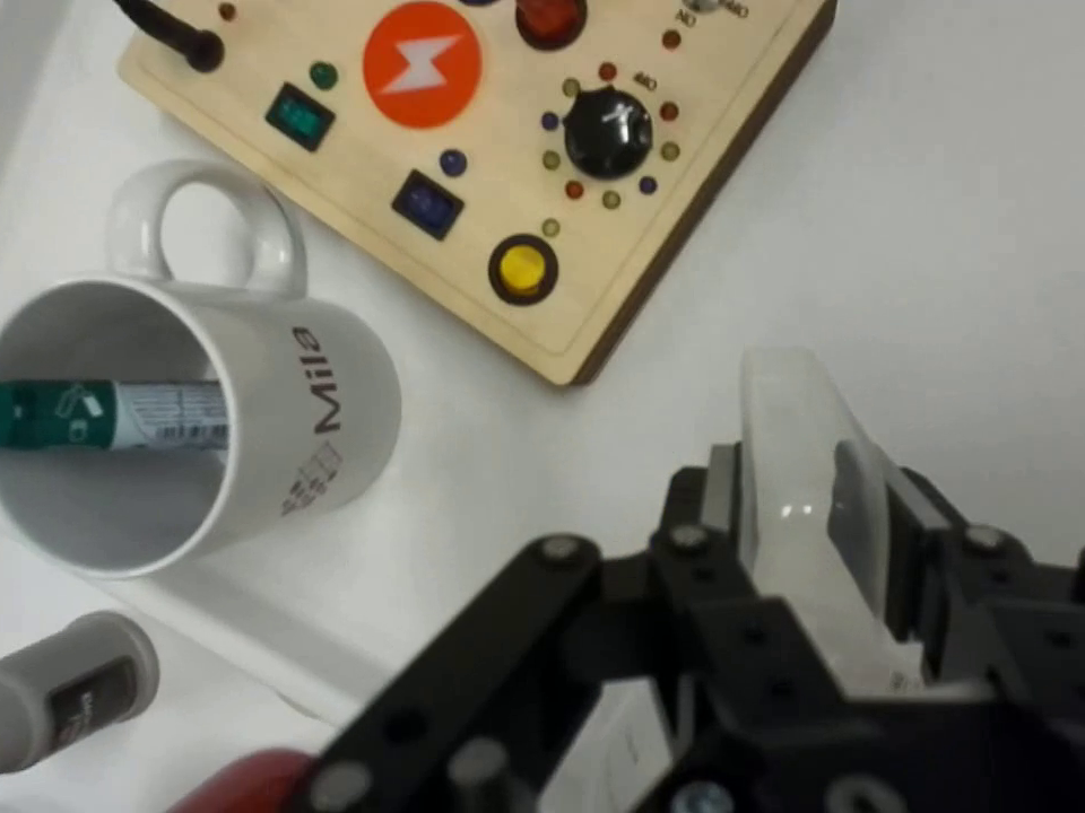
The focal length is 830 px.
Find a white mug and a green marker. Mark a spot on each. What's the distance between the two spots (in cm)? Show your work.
White mug: pixel (275, 373), depth ≈ 24.8 cm
Green marker: pixel (72, 414), depth ≈ 24.0 cm
Offset in the image plane ≈ 5.6 cm
Depth offset = 24.8 − 24.0 = 0.8 cm
Straight-line distance = √(offset in the image plane² + depth offset²) = √(5.6² + 0.8²) = 5.7 cm
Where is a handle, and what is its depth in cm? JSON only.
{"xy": [789, 452], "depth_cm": 17.3}
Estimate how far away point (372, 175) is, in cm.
28.6
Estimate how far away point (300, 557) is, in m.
0.34
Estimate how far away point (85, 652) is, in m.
0.33
